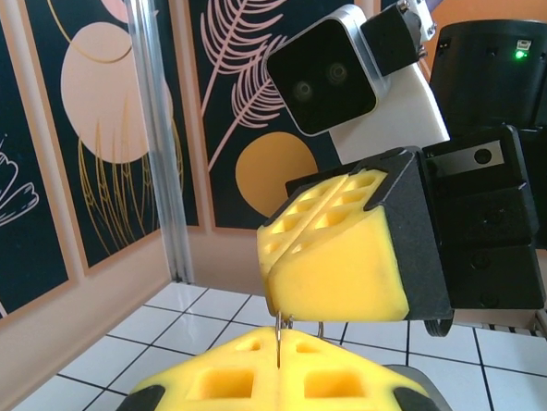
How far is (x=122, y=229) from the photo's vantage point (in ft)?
2.352

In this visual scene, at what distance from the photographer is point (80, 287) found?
2.051ft

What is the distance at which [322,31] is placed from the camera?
14.7cm

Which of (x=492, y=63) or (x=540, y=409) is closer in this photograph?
(x=492, y=63)

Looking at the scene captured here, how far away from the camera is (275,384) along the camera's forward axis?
0.064 m

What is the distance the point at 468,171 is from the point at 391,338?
507 millimetres

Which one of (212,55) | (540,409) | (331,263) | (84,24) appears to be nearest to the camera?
(331,263)

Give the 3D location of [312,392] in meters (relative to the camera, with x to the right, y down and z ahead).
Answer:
(0.008, 0.036, 0.070)

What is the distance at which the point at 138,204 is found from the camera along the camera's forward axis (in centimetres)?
75.8

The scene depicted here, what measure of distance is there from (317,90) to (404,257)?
8.7 centimetres

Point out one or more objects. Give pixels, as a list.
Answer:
- keyring [278, 334]

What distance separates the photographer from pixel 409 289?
10.7 centimetres

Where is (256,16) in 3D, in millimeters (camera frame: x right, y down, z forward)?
(-31, -339, 659)

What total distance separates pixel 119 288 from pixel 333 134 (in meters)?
0.658

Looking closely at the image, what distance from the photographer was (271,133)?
2.349 ft

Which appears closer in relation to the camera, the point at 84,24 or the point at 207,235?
the point at 84,24

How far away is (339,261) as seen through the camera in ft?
0.336

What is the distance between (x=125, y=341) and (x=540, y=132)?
0.637 m
